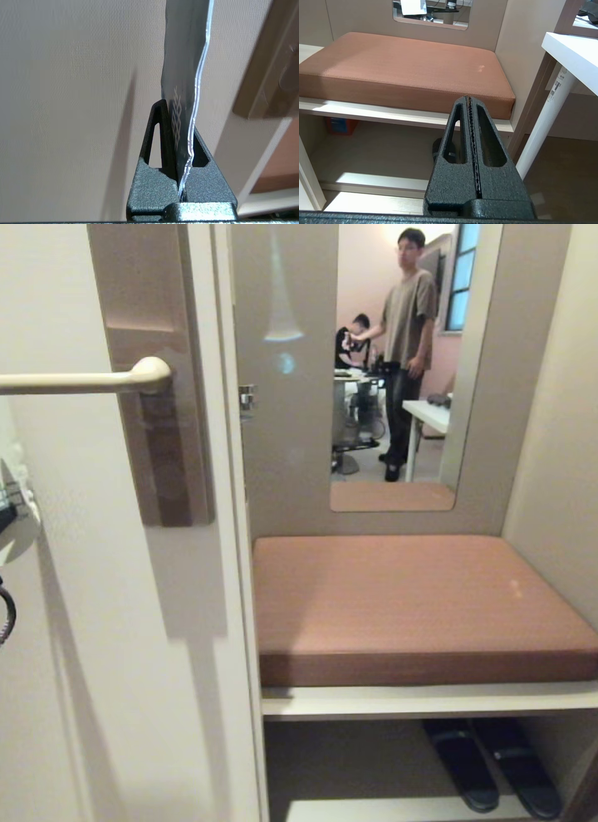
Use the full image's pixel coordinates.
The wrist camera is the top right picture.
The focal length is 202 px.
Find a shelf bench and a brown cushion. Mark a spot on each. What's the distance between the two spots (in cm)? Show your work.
Shelf bench: at (372, 114), depth ≈ 59.8 cm
Brown cushion: at (397, 66), depth ≈ 67.3 cm
Gap across the image ≈ 17.4 cm
Depth gap = 67.3 − 59.8 = 7.5 cm
Distance = √(gap across the image² + depth gap²) = √(17.4² + 7.5²) = 18.9 cm
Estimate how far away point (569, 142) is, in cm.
121.3
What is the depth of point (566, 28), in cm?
44.1
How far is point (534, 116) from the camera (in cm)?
57.9
